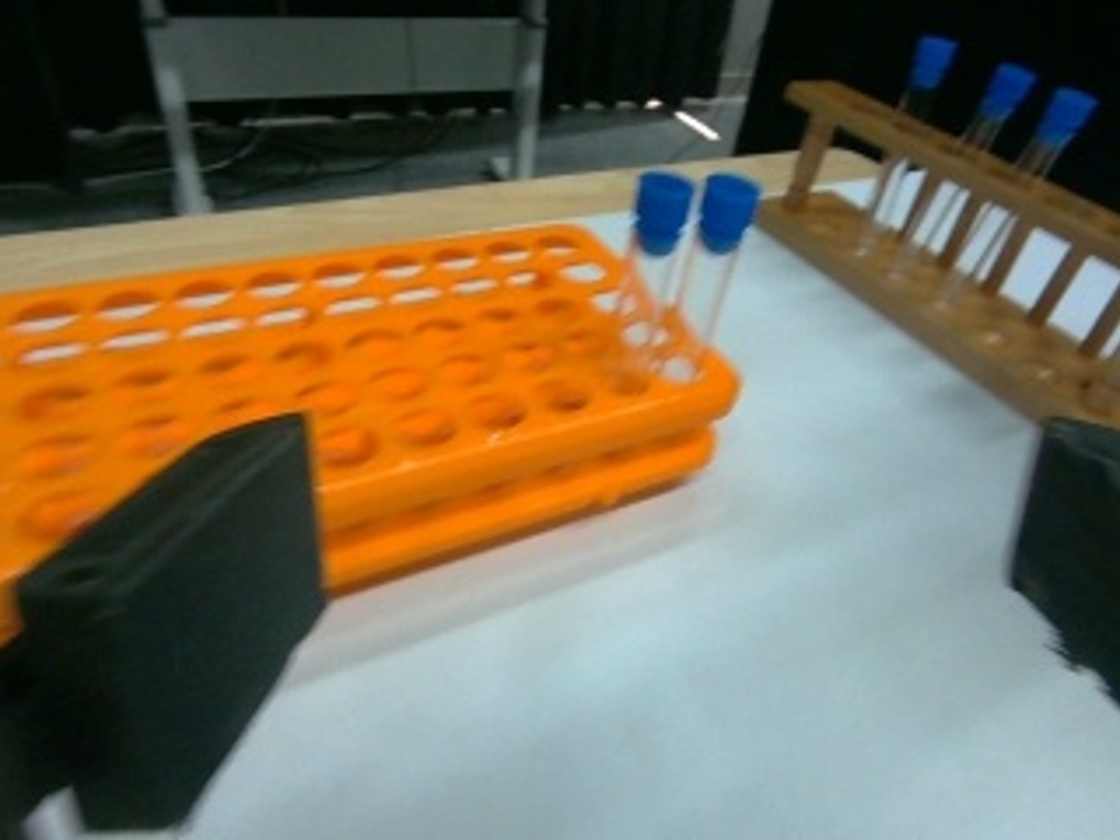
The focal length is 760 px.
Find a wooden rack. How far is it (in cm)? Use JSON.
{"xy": [1062, 376], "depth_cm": 35.9}
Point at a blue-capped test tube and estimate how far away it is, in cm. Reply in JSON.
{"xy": [733, 194], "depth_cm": 21.1}
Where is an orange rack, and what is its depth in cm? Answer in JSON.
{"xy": [442, 348], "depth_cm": 25.1}
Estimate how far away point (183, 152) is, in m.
1.490
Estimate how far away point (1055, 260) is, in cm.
49.2
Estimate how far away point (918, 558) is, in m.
0.274
